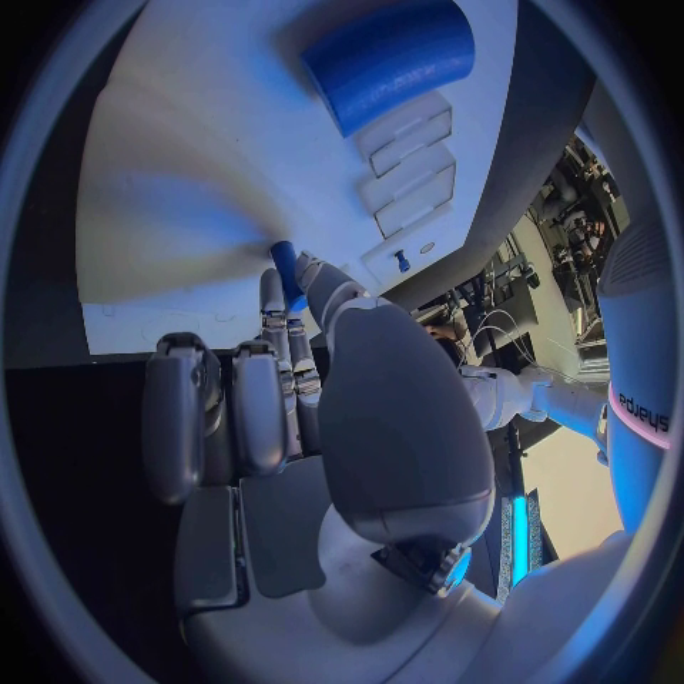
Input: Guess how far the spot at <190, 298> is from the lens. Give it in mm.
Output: 134 mm
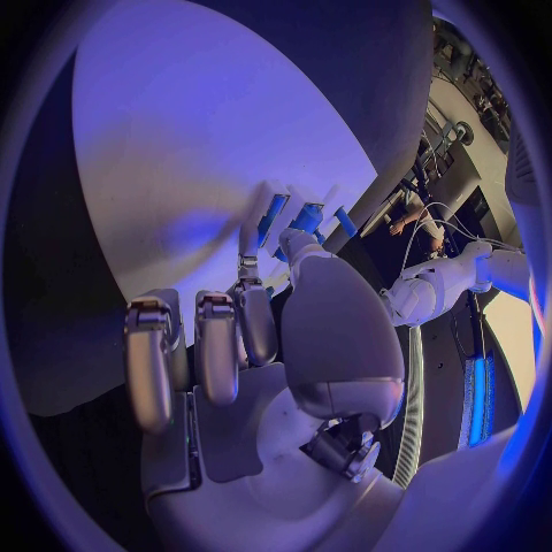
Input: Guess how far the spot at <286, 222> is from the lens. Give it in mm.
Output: 136 mm
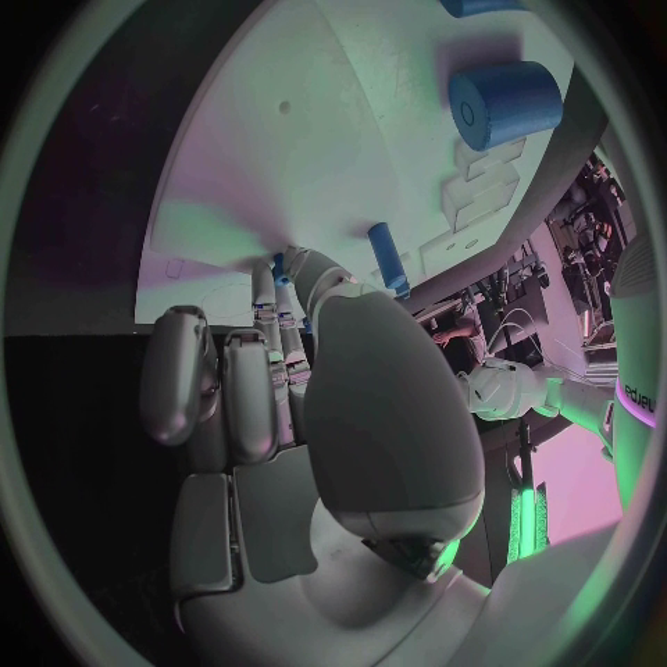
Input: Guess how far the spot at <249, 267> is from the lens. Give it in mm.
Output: 128 mm
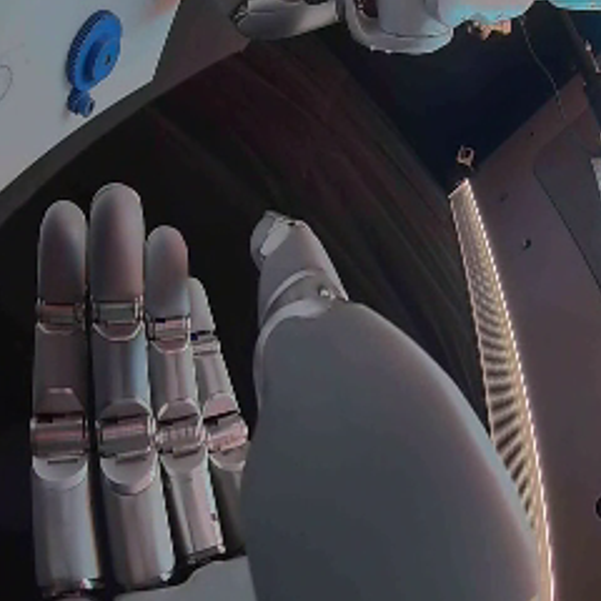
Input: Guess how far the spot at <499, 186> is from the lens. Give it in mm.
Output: 2692 mm
